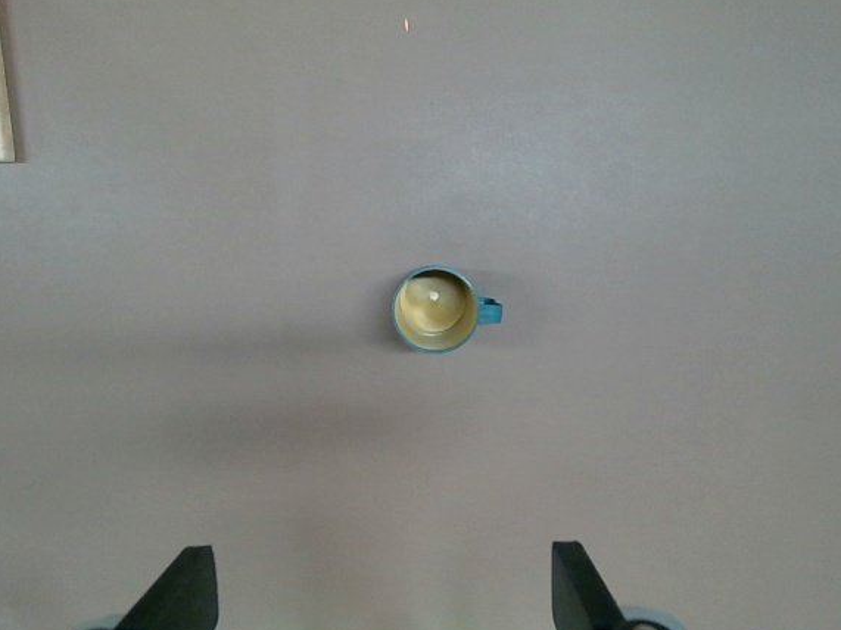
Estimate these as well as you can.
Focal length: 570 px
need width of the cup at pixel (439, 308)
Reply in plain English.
9.7 cm, roughly.
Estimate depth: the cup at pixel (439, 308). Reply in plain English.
That's 62.4 cm.
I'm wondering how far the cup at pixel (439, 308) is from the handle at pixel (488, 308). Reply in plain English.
The distance is about 5.4 cm.
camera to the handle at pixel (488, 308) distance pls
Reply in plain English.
Somewhere near 60.6 cm.
